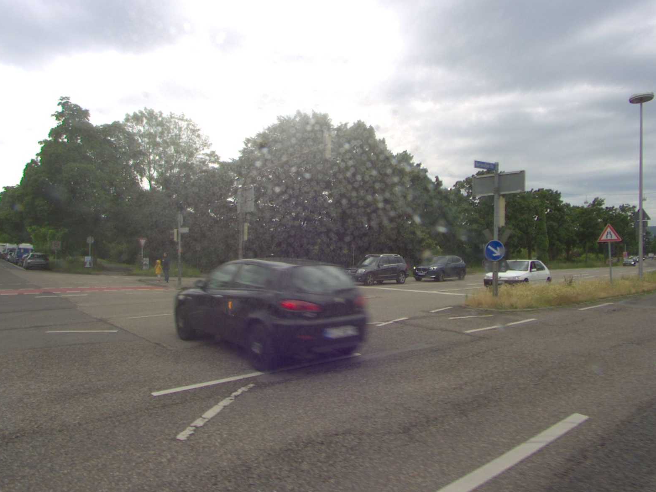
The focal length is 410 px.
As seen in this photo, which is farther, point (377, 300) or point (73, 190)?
point (73, 190)

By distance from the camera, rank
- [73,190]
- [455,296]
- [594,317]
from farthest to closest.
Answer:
[73,190] > [455,296] > [594,317]

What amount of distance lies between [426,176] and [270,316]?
4094 centimetres

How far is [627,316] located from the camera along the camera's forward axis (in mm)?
11166

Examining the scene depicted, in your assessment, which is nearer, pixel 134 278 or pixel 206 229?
pixel 134 278

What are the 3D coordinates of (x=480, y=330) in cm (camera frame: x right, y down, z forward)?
(315, 168, 865)

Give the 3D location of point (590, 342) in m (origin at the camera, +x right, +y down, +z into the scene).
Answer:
(4.69, 1.67, 7.56)

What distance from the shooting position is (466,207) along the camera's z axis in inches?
2146

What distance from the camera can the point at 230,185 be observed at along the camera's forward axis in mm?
37455

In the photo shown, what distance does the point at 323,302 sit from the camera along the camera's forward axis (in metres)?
4.81

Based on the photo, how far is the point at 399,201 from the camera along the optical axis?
4045 cm

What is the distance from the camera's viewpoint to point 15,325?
8.57m

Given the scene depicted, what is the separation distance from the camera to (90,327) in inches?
329

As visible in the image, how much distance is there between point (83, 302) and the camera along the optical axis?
42.1ft

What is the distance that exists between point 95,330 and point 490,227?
5372 cm

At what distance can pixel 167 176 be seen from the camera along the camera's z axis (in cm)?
3656

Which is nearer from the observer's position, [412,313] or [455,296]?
[412,313]

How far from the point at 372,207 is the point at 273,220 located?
8938 millimetres

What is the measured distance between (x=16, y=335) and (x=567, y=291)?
47.9 feet

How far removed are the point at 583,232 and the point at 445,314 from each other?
73.7 metres

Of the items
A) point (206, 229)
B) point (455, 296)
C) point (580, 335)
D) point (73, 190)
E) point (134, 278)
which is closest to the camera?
point (580, 335)

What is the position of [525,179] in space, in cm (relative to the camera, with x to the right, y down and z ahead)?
(565, -183, 1208)

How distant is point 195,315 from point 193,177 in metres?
38.3
